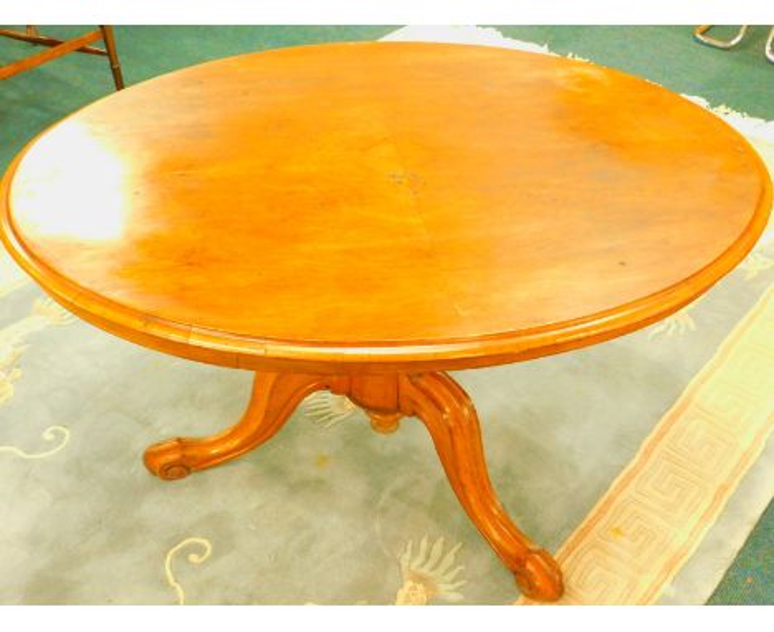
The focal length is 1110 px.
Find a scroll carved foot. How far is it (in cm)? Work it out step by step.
Pixel: (475, 478)
Opposite edges: (417, 376), (546, 599)
Span in the image = √((546 − 417)² + (599 − 376)²) = 258 px
True span ≈ 41.8 cm
Distance = focal length × true span / span in the image = 1110 × 41.8 / 258 = 179.8 cm
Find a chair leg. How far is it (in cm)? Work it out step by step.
Pixel: (113, 57)
Opposite edges: (105, 27), (121, 88)
Span in the image = √((121 − 105)² + (88 − 27)²) = 63 px
True span ≈ 17.1 cm
Distance = focal length × true span / span in the image = 1110 × 17.1 / 63 = 301.3 cm
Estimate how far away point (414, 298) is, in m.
1.407
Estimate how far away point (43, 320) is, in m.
2.307
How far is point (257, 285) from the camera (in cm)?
142.3
